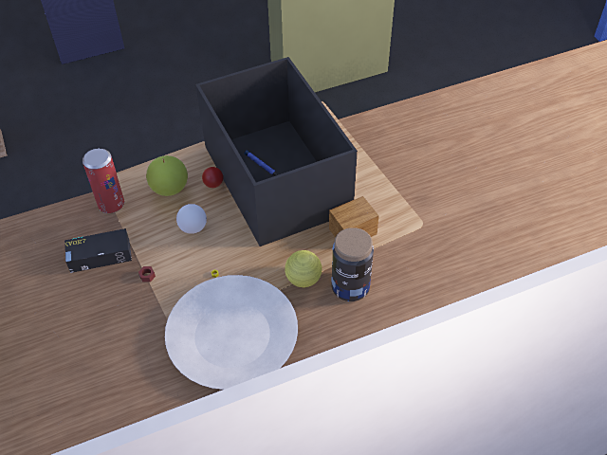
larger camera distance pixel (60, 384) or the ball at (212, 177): the ball at (212, 177)
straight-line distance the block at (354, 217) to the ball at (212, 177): 30 centimetres
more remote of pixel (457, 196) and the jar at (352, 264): pixel (457, 196)
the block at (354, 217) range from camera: 137 centimetres
